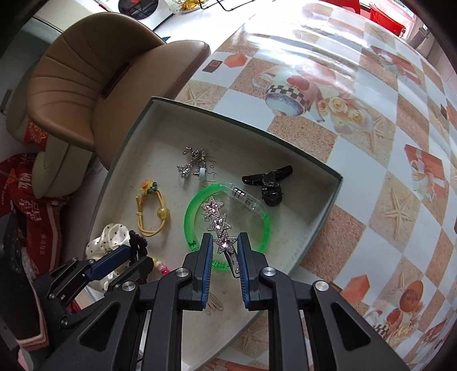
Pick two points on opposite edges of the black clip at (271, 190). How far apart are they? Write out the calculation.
Physical size ≈ 2.9 cm
Edges: (266, 172), (275, 205)
Size in the image = sqrt((275 - 266)^2 + (205 - 172)^2) = 34 px
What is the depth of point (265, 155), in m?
0.153
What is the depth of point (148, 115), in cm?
18.1
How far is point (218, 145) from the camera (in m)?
0.171
